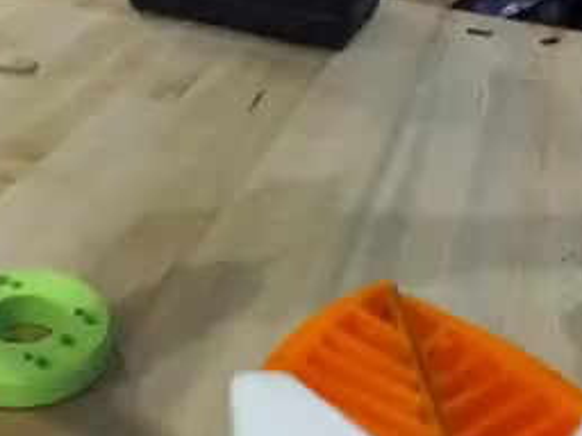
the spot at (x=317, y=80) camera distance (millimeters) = 746
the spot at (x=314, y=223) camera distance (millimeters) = 542
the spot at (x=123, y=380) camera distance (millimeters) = 397
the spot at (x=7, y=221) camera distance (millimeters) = 499
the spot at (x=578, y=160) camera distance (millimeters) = 673
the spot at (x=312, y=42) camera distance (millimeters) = 808
